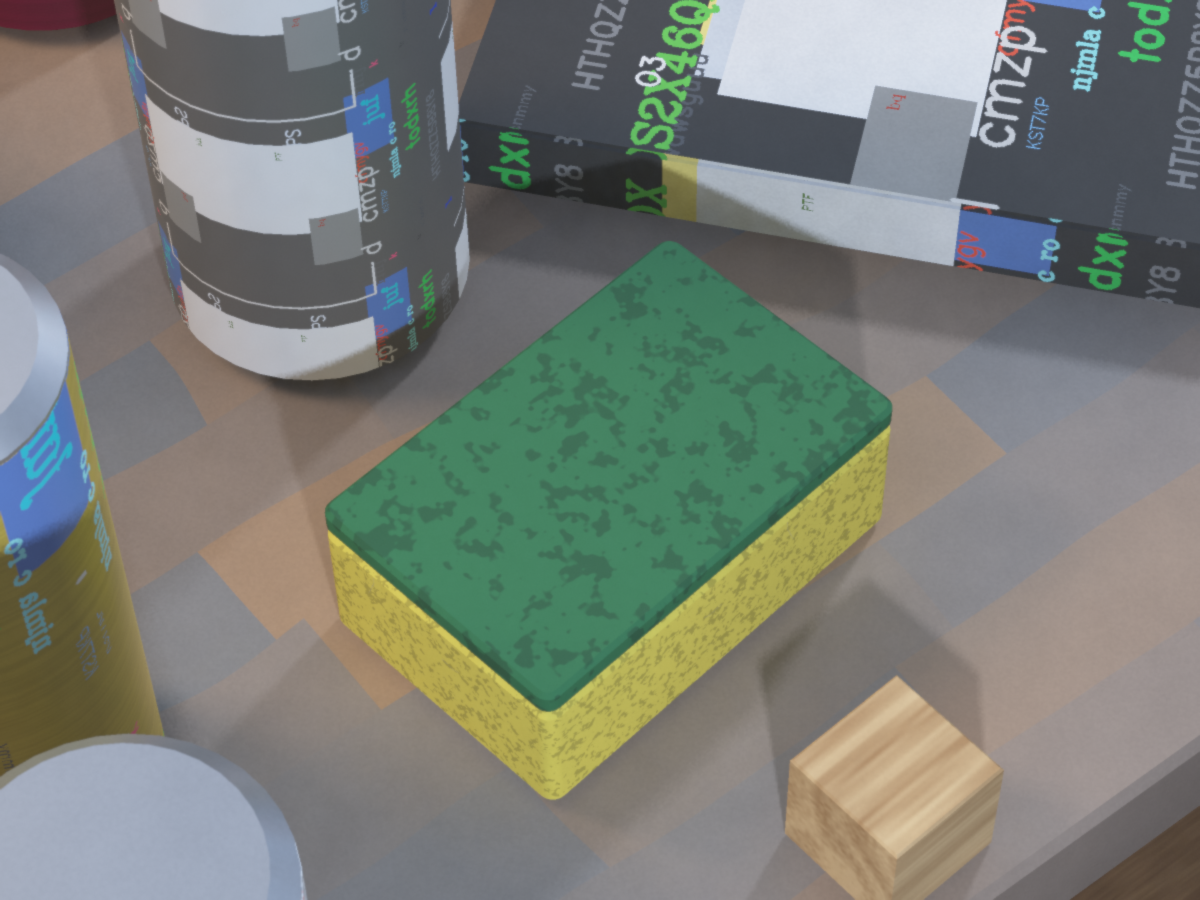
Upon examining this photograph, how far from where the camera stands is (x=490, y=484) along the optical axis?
0.59m

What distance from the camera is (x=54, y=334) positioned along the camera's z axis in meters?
0.49

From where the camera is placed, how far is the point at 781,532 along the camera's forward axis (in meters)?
0.59

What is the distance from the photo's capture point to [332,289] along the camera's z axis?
2.046 feet

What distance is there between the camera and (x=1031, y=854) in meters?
0.58

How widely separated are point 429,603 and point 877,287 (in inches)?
5.71

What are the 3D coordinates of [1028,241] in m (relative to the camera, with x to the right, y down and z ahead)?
(0.091, -0.044, 0.658)

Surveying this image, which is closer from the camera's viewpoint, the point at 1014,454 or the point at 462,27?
the point at 1014,454

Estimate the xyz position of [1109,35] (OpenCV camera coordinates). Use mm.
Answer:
(113, -92, 684)

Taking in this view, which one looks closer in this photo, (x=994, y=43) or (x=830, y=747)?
(x=830, y=747)

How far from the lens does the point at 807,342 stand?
0.61 meters

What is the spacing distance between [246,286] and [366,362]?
0.03 metres

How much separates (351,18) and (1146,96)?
196 mm

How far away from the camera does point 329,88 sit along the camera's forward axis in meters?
0.58

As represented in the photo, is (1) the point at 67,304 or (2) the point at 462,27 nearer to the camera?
(1) the point at 67,304

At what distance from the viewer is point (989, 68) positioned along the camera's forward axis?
67.9cm

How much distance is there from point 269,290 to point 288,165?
39 mm
